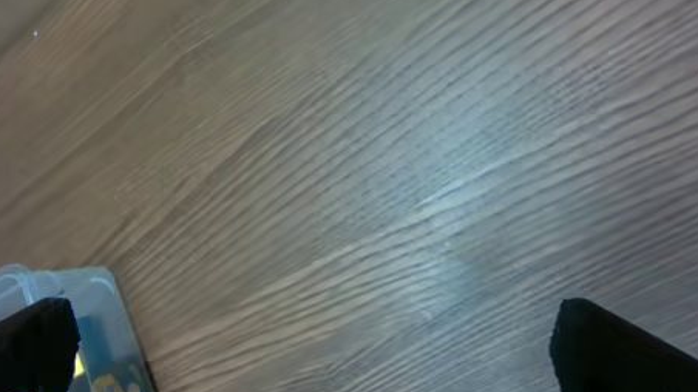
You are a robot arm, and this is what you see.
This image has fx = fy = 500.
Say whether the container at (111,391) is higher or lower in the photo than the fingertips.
lower
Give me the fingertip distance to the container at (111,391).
38.4 cm
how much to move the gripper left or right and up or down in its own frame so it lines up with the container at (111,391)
left: 16.0 cm, down: 27.9 cm
